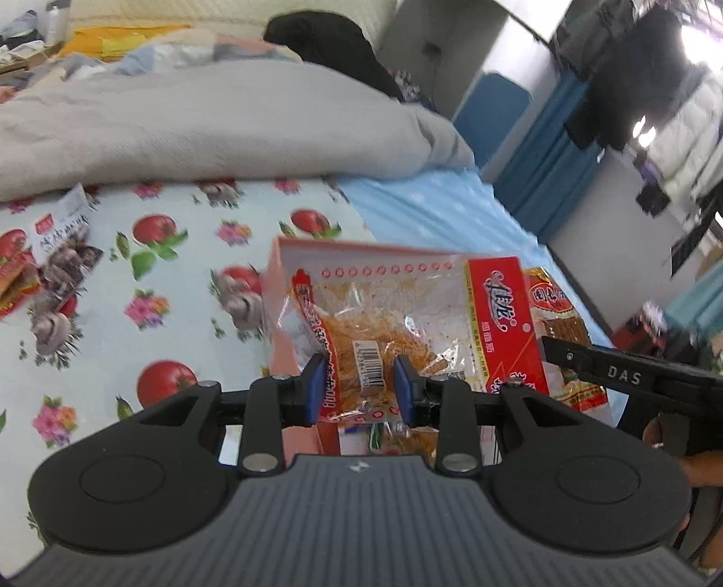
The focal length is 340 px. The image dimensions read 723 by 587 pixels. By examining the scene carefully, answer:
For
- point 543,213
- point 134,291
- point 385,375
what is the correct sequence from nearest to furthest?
1. point 385,375
2. point 134,291
3. point 543,213

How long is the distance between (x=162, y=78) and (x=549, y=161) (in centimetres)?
229.8

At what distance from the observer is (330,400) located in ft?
0.465

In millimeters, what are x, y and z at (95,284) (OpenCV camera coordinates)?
(-332, 1, 327)

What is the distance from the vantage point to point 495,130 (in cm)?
158.0

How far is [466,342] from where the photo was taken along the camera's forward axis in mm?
183

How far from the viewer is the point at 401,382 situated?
4.81 inches

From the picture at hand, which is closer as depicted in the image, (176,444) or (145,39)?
(176,444)

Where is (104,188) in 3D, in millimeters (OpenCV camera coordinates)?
(-433, -159, 432)

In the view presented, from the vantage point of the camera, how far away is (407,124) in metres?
0.785

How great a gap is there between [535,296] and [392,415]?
174mm

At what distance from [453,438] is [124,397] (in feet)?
1.093

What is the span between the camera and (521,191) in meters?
2.242

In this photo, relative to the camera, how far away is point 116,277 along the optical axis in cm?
34.7

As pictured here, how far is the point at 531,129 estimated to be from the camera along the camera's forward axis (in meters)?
2.045

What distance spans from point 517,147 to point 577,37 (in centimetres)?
125.6

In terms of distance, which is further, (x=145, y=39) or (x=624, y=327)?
(x=624, y=327)

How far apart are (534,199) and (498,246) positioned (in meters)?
1.722

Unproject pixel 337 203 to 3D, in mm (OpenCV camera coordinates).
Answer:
(-43, -150, 627)

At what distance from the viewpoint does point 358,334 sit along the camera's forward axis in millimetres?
157

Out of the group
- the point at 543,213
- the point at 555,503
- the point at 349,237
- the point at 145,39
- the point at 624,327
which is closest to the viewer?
the point at 555,503

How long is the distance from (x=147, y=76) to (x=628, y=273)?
259.0cm

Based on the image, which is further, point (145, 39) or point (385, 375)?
point (145, 39)
